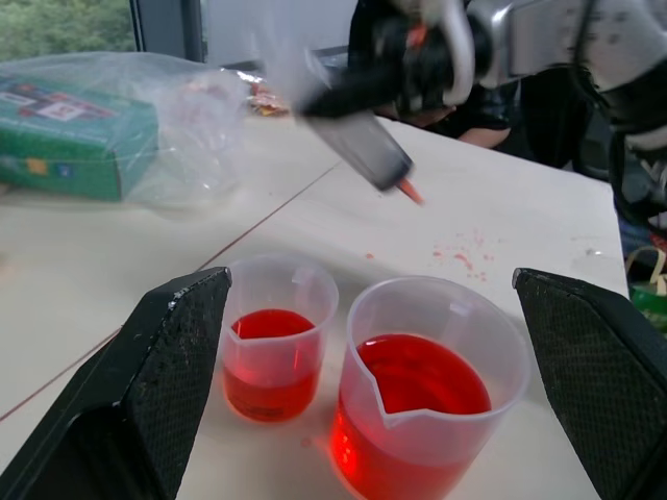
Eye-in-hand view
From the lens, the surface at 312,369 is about 25.4 cm away.
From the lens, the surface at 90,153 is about 40.8 cm away.
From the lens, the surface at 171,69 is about 51.2 cm away.
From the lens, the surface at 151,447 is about 6.1 cm away.
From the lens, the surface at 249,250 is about 40.7 cm away.
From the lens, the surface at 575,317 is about 7.5 cm away.
